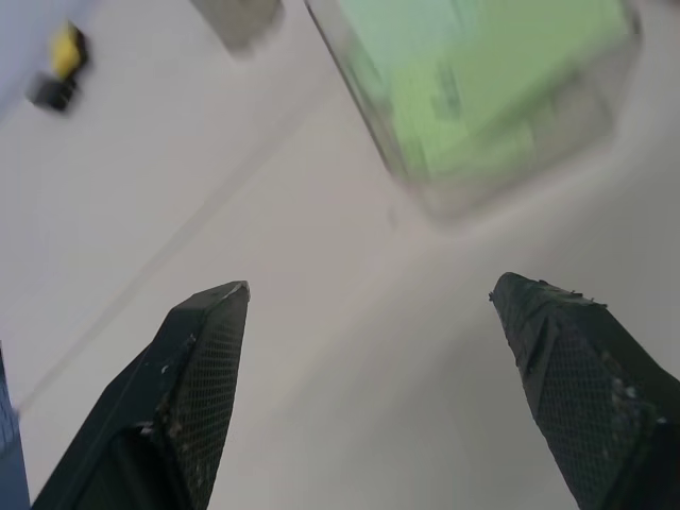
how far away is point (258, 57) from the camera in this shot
0.336 meters.
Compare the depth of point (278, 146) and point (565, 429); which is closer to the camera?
Point (565, 429).
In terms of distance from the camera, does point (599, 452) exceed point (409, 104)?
No.
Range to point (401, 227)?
0.227 meters.
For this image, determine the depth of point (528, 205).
0.201 meters.
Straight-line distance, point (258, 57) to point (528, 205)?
0.249 meters.
